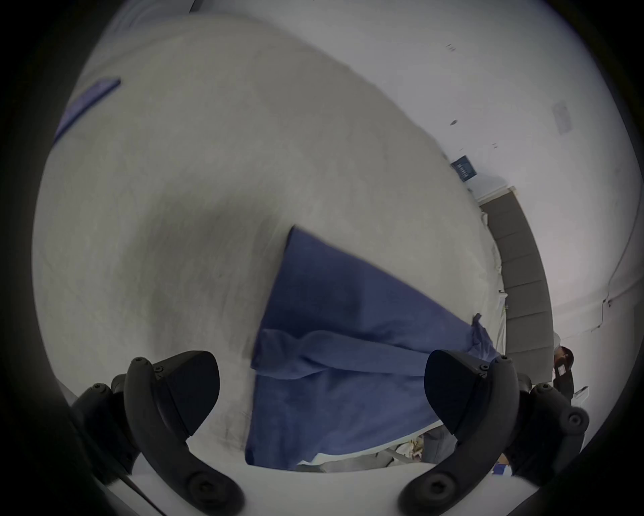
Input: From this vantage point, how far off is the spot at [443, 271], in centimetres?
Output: 32.1 centimetres
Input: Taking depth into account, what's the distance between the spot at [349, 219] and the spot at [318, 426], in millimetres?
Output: 204 millimetres
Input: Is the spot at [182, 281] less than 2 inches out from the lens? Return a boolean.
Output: False
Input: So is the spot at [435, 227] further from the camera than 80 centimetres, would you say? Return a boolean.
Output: False
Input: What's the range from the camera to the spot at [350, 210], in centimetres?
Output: 20.9 centimetres
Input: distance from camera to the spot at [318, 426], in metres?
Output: 0.119 metres
